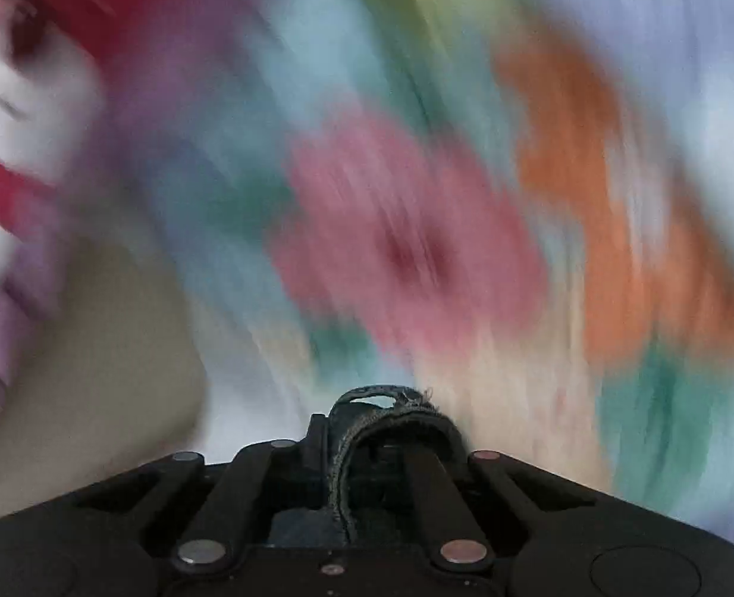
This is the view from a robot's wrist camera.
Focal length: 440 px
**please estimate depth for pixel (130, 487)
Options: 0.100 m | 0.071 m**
0.071 m

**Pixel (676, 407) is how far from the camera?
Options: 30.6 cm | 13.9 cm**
13.9 cm

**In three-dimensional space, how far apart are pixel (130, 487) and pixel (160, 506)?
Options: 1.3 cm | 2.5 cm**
1.3 cm

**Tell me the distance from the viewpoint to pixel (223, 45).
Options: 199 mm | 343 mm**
199 mm

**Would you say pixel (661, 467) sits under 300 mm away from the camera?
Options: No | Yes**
Yes

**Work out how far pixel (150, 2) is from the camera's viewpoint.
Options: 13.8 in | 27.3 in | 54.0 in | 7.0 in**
7.0 in

